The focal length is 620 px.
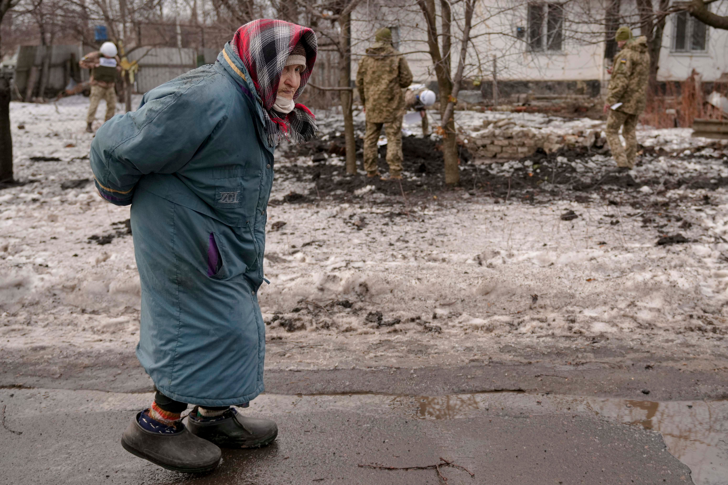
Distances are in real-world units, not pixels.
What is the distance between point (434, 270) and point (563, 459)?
2.42 m

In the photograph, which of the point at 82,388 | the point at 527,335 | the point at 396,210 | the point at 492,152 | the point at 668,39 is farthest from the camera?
the point at 668,39

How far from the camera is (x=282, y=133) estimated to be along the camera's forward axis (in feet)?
7.79

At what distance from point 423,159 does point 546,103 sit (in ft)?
30.5

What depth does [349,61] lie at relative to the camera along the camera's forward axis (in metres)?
8.07

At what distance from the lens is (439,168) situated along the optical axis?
9.30 metres

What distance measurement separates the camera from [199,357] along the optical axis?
2.27m

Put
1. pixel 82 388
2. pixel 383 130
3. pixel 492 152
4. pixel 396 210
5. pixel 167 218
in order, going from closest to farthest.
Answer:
1. pixel 167 218
2. pixel 82 388
3. pixel 396 210
4. pixel 492 152
5. pixel 383 130

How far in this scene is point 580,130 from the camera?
1123 cm

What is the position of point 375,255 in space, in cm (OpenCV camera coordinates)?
(10, 11, 532)

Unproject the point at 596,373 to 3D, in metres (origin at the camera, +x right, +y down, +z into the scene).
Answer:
(1.25, 0.70, 3.35)

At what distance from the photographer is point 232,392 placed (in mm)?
2326

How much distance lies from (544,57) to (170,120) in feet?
49.1

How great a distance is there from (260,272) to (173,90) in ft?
2.60

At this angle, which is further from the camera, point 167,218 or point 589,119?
point 589,119

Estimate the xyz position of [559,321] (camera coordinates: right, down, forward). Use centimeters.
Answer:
(128, 52, 408)

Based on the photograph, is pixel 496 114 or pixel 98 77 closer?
pixel 98 77

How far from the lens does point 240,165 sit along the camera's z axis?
7.36 feet

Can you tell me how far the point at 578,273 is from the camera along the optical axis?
4793 millimetres

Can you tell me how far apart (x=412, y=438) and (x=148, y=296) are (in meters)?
1.28

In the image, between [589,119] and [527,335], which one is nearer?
[527,335]

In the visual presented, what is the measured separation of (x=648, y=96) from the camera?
52.6 ft

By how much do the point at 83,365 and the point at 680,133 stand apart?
40.9ft
